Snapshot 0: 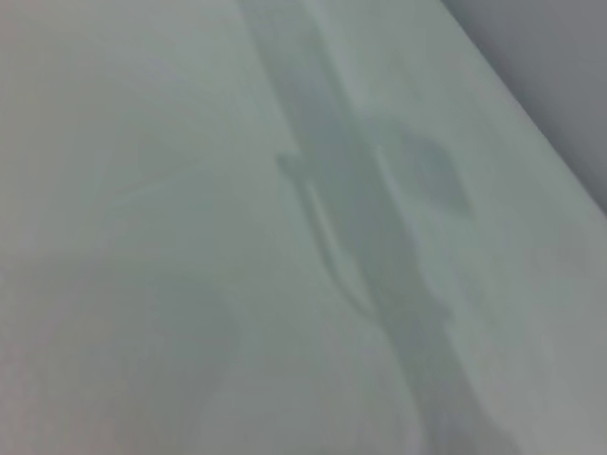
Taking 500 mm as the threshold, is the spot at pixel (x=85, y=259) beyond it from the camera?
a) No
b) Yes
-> a
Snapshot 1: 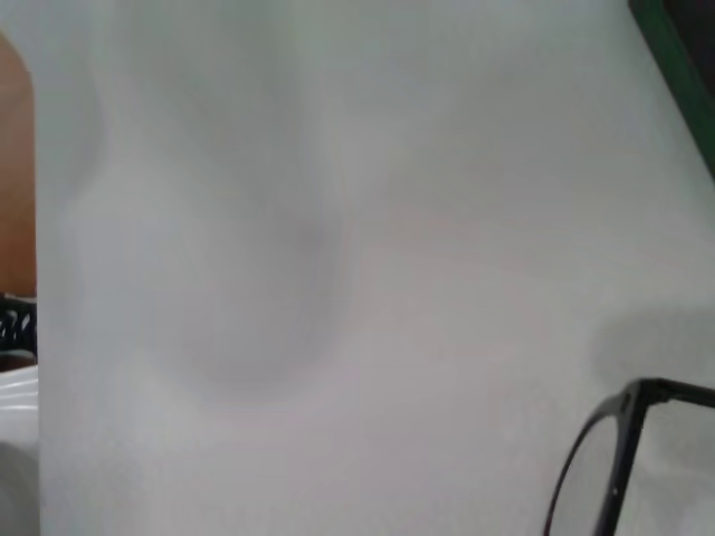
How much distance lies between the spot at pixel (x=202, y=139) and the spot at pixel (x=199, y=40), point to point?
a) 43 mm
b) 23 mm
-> a
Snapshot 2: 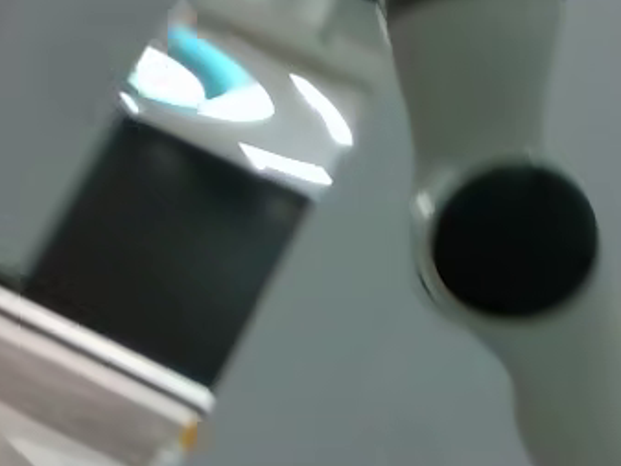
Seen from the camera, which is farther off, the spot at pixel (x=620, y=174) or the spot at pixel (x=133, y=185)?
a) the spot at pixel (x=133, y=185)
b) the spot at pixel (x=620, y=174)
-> a
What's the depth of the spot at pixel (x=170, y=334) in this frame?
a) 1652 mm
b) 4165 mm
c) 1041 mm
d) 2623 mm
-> d
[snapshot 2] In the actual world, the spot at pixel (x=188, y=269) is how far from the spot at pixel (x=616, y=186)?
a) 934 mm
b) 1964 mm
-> b
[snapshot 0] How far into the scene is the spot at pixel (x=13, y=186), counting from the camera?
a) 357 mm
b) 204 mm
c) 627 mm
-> b
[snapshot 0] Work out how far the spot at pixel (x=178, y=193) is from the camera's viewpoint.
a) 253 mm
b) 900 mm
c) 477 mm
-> a
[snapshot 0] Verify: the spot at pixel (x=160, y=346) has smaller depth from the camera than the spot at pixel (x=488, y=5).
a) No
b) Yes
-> b
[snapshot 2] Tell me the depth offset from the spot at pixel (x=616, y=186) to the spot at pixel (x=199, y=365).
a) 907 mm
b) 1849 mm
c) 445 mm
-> b
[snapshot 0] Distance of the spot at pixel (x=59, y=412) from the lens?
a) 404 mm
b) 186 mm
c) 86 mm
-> b
